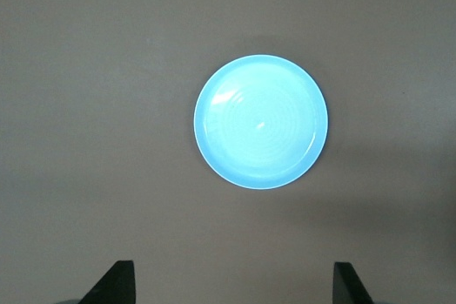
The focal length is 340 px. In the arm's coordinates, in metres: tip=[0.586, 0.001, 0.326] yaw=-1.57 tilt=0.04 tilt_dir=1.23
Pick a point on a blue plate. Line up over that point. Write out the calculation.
Blue plate: pixel (261, 112)
Where the gripper would land: (257, 180)
Offset right in the picture ≈ 0.007 m
Offset up in the picture ≈ 0.096 m
Picture right, in the arm's axes = (cos(yaw), sin(yaw)) = (cos(-1.57), sin(-1.57)) = (0.001, -1.000)
Picture up, in the arm's axes = (-sin(yaw), cos(yaw)) = (1.000, 0.001)
Move = offset right × picture right + offset up × picture up = 0.007 × (0.001, -1.000) + 0.096 × (1.000, 0.001) = (0.096, -0.007) m
Goal = tip + move = (0.586, 0.001) + (0.096, -0.007) = (0.682, -0.006) m
Length of the move = √(0.096² + (-0.007)²) = 0.096 m
Already lined up (within 0.02 m)? 0.096 ≥ 0.02, so no
